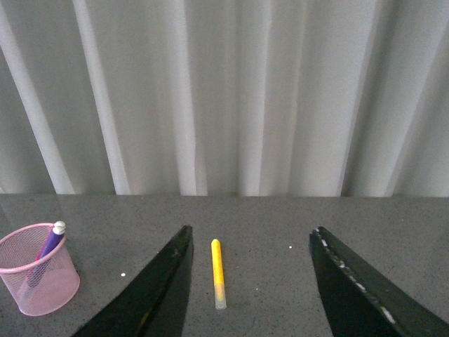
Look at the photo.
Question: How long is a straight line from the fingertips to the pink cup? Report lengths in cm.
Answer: Approximately 38.4 centimetres.

